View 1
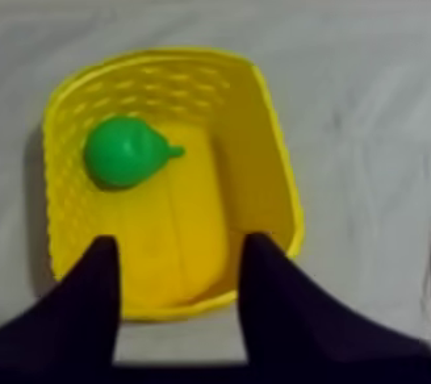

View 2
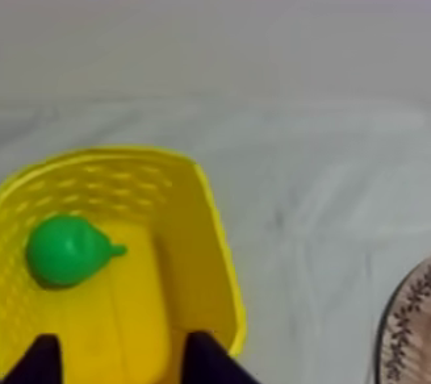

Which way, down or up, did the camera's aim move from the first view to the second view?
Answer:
Up.
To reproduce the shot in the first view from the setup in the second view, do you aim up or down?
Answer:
Down.
